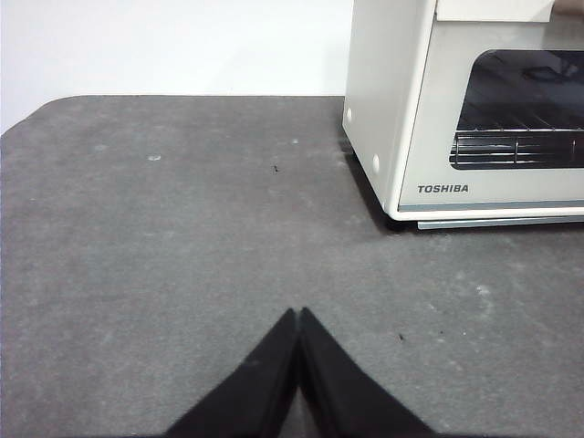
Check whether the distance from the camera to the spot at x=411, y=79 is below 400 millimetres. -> yes
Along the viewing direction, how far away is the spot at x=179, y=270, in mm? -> 319 millimetres
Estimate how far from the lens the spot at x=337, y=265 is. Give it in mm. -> 330 millimetres
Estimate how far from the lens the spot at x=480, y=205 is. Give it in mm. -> 344 millimetres
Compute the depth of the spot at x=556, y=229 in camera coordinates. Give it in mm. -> 382 millimetres
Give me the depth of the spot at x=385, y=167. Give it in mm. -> 335 millimetres
